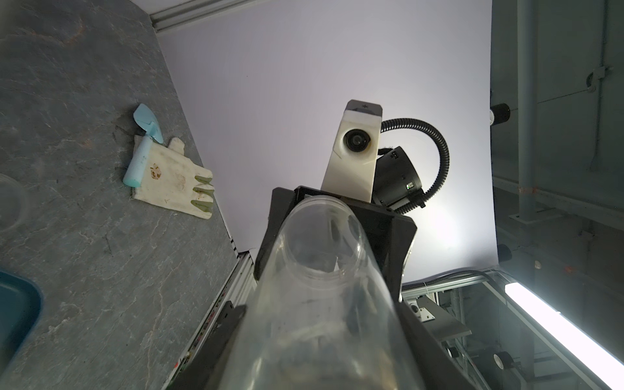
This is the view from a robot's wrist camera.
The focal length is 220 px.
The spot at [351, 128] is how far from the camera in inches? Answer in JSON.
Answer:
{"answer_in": 5.8}
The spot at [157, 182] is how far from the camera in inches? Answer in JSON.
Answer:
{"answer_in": 18.2}
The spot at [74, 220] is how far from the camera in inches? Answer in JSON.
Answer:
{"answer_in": 12.1}
